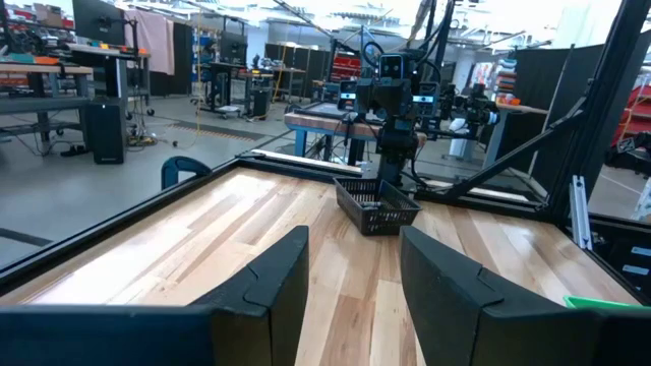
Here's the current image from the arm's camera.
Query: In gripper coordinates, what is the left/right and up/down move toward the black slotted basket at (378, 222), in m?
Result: right: 0.073m, down: 0.186m
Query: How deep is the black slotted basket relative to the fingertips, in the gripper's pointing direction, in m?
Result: 0.394m
